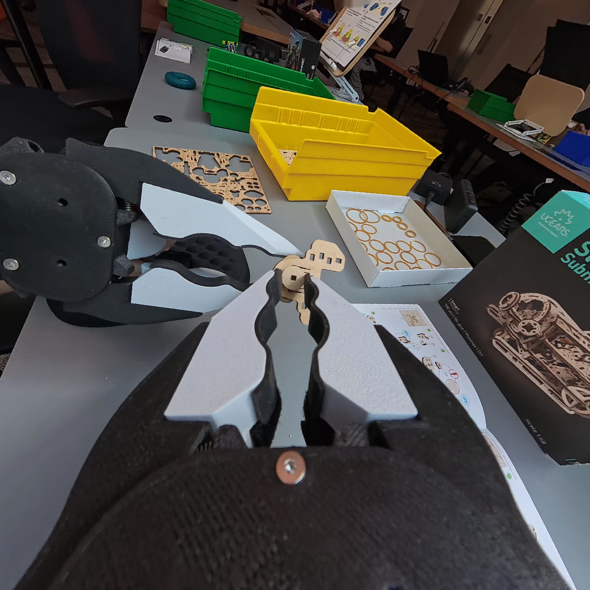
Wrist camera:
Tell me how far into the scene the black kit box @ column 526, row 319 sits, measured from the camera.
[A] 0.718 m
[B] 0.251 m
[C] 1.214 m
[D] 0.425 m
B
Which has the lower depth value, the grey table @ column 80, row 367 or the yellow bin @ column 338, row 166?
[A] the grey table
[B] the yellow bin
A
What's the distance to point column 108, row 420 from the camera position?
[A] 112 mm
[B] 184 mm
B
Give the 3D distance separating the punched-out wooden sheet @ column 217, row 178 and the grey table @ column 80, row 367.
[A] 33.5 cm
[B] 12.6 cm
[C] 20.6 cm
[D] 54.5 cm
A
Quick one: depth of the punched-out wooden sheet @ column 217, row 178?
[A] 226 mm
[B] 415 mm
B
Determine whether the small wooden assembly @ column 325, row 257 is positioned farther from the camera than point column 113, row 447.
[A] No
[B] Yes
B
